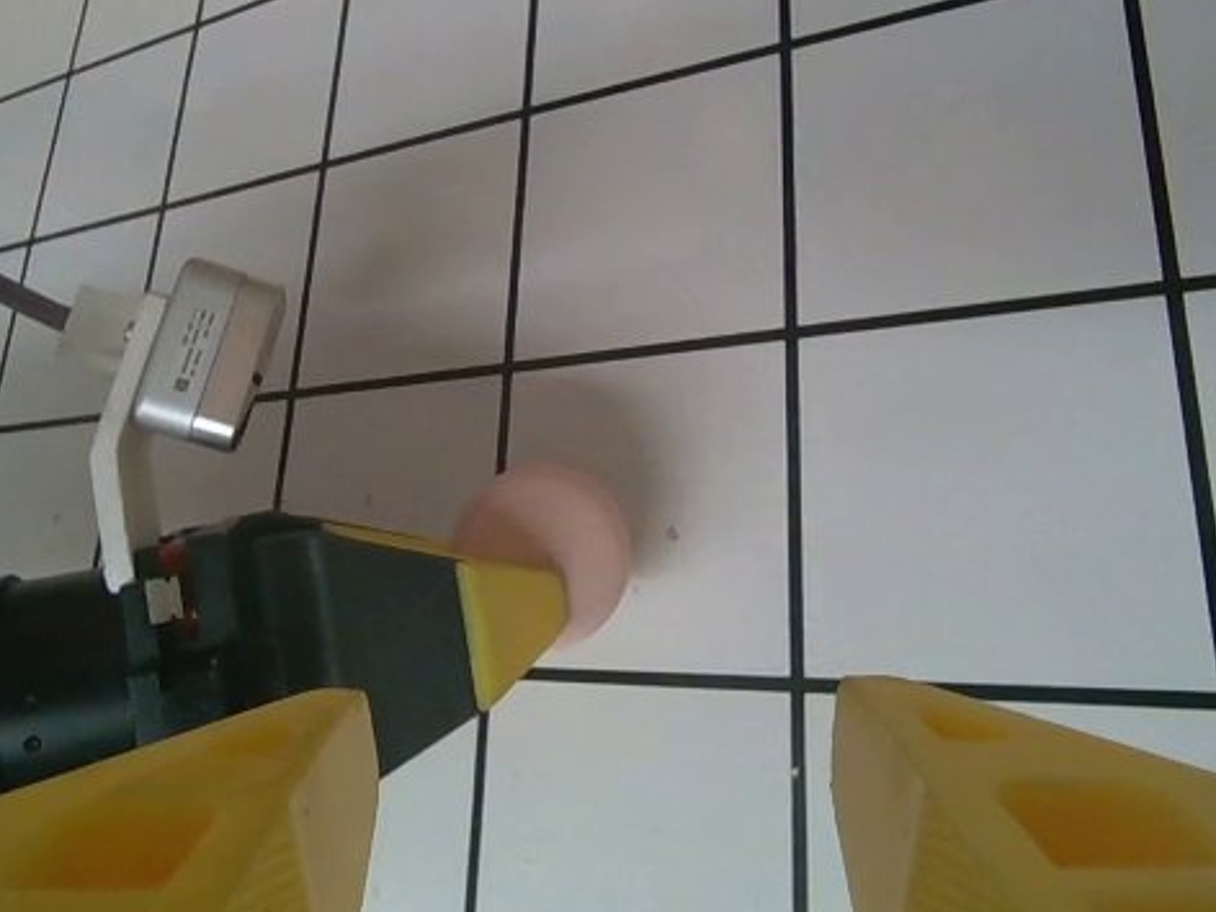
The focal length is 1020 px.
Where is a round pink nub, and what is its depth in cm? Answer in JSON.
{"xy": [539, 516], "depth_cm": 28.0}
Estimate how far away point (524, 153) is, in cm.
37.5
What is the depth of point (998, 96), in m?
0.294
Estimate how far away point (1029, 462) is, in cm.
26.1
